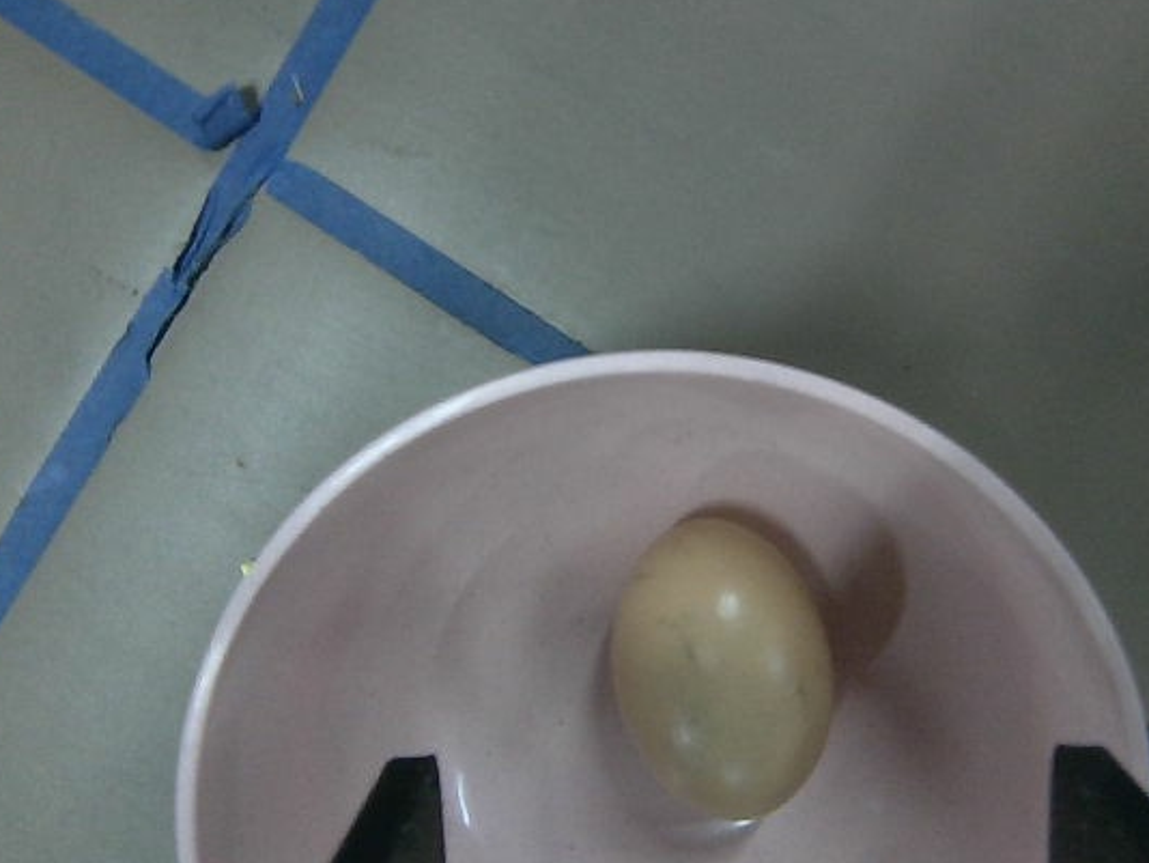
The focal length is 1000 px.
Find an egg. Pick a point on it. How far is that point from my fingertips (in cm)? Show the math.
Where the fingertips would meet: pixel (739, 778), depth ≈ 16.0 cm
Egg: pixel (721, 663), depth ≈ 17.9 cm
Ahead = object depth - fingertip depth = 17.9 - 16.0 = 1.9 cm
Right of the fingertips ≈ -0.2 cm
Down from the fingertips ≈ -1.4 cm
Total distance = √(ahead² + right² + down²) = √(1.9² + (-0.2)² + (-1.4)²) = 2.4 cm
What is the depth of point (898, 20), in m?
0.205
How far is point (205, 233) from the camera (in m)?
0.212
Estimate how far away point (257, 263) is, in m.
0.212
